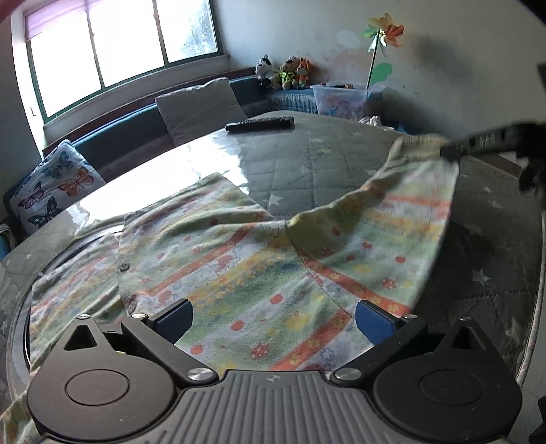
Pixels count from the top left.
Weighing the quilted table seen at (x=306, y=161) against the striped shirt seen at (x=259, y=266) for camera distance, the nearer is the striped shirt.
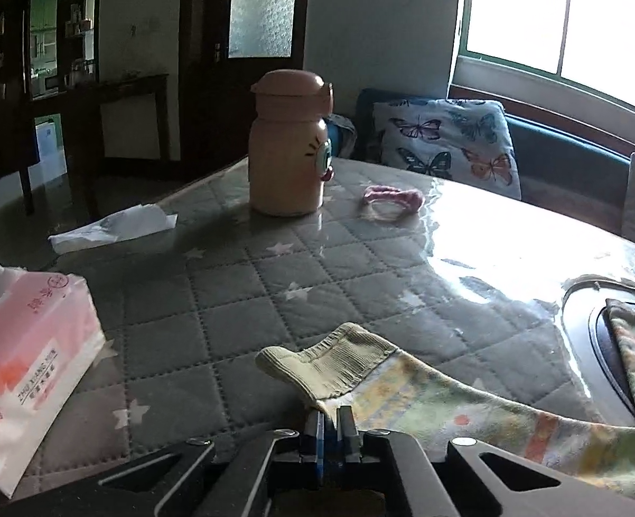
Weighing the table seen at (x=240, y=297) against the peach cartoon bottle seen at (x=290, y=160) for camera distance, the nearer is the table.
